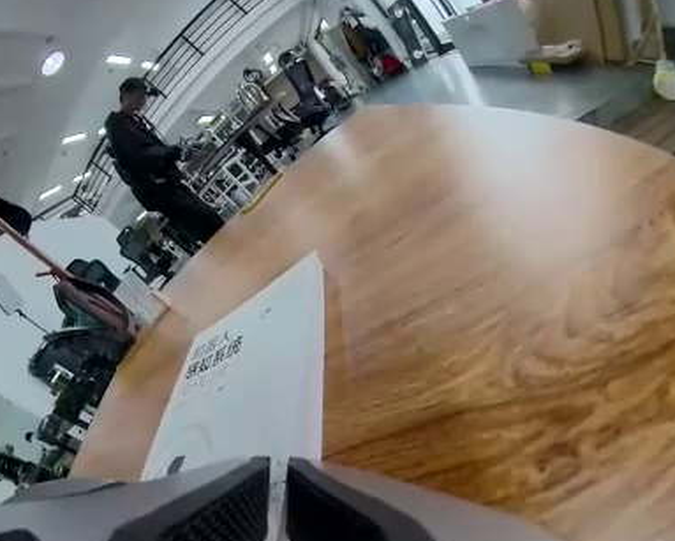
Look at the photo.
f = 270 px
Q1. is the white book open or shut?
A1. shut, lying flat

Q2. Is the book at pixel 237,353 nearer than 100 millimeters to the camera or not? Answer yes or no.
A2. No

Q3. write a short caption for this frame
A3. A gripper camera's tilted view of a white book on a shiny wooden table, with a person in dark clothes standing in the background.

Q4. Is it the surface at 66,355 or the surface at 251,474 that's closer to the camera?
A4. surface at 251,474

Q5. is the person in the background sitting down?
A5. No, the person is standing.

